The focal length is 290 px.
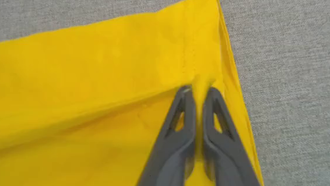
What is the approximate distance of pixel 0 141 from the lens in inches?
6.13

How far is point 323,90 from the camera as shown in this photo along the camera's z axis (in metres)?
0.14

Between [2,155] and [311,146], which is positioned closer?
[311,146]

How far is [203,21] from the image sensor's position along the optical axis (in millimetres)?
144

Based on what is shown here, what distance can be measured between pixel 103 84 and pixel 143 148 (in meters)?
0.04

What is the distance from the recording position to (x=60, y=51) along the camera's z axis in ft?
0.53

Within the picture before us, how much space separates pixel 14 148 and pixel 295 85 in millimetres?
149

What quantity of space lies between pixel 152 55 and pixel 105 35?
0.03 meters

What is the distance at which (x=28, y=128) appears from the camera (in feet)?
0.50

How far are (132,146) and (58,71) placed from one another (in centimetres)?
5.8

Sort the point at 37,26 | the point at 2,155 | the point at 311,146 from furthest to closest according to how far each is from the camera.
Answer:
the point at 37,26 → the point at 2,155 → the point at 311,146

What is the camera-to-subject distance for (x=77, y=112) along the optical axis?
149 mm

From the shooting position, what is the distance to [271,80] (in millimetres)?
143

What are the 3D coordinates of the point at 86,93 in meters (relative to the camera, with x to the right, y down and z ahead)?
(-0.040, 0.000, 0.154)

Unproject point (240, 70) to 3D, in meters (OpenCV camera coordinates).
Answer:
(0.039, -0.011, 0.147)

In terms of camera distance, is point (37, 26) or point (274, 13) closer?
point (274, 13)

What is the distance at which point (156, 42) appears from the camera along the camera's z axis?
15.0cm

